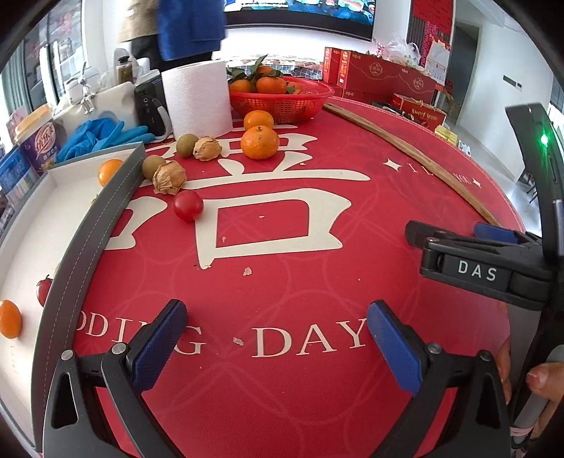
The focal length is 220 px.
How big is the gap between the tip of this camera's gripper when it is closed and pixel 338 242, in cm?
5.7

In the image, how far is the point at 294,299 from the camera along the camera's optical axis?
0.395 ft

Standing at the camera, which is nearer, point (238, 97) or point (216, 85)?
point (216, 85)

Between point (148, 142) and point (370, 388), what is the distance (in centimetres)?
34.7

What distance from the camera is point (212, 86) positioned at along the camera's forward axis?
19.3cm

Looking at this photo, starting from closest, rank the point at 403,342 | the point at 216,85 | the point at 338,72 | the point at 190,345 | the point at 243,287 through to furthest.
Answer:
the point at 403,342 → the point at 190,345 → the point at 243,287 → the point at 216,85 → the point at 338,72

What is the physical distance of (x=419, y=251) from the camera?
14.5 cm

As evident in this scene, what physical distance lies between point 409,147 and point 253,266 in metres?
0.27

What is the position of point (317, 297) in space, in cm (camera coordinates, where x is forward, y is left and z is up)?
(12.1, -2.4, -3.3)

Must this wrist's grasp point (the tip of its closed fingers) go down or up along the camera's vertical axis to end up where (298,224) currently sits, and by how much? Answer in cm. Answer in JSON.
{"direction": "up", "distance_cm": 4.6}

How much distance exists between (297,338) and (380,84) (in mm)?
1620

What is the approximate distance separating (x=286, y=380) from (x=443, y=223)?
193 mm

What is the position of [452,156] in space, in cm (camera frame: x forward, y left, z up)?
(28.0, -32.5, 15.5)

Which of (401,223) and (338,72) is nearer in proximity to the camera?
(401,223)

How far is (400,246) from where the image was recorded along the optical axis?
146 mm

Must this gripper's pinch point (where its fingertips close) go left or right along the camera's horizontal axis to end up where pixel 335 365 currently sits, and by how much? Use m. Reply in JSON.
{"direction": "right", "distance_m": 0.031}

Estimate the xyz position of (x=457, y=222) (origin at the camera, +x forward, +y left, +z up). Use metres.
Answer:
(0.168, -0.189, 0.019)

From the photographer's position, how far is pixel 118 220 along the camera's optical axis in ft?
0.51

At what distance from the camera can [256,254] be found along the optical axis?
0.455 ft

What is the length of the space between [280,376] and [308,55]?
6.684 ft

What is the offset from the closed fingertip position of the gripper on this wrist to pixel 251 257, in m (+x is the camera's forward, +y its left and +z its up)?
(0.007, 0.016, 0.024)

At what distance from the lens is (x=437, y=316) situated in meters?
0.11

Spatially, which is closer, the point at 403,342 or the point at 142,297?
the point at 403,342

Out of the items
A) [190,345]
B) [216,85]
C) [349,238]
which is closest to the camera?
[190,345]

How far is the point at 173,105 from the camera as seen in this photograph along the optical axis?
0.20 meters

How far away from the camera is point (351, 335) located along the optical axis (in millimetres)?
107

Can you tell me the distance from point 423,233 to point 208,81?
0.834ft
